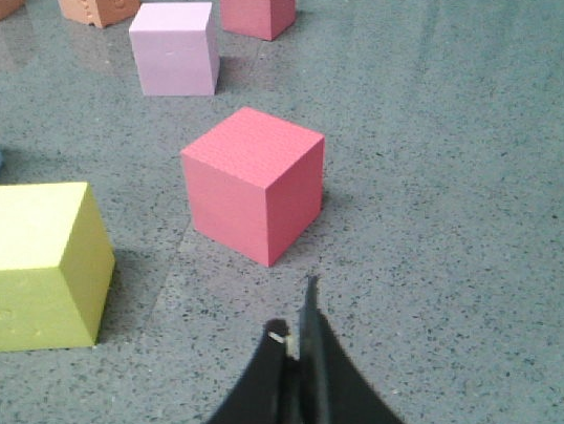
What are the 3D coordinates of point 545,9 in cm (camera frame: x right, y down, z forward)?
(30.7, -23.5, 60.5)

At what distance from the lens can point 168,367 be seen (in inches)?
10.17

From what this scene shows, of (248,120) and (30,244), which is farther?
(248,120)

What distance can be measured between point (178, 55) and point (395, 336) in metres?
0.295

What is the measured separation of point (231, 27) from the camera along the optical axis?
1.840ft

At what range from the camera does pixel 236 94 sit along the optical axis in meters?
0.464

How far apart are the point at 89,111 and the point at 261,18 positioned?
20.4cm

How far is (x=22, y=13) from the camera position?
60.8 centimetres

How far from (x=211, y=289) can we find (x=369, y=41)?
36.1 cm

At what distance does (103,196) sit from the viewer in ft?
1.176

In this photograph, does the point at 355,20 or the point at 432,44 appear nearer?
the point at 432,44

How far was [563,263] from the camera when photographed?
0.308 meters

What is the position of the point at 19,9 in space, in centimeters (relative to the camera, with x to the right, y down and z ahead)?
(-30.6, -23.5, 61.3)

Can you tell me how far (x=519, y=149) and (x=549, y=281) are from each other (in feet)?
0.442

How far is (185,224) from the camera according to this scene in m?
0.336

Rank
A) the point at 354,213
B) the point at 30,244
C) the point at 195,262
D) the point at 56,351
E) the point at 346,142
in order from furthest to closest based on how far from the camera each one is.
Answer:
the point at 346,142 → the point at 354,213 → the point at 195,262 → the point at 56,351 → the point at 30,244

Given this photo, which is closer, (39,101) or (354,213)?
(354,213)

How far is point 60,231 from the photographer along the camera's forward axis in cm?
24.4

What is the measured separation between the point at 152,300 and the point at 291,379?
218 millimetres

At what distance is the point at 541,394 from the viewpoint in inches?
9.67

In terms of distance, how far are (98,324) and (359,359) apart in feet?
0.453

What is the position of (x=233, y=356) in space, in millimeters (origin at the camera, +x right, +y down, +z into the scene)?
(-25, 73, 262)

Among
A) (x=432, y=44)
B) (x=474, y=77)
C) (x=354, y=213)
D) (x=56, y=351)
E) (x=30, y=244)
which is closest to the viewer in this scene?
(x=30, y=244)
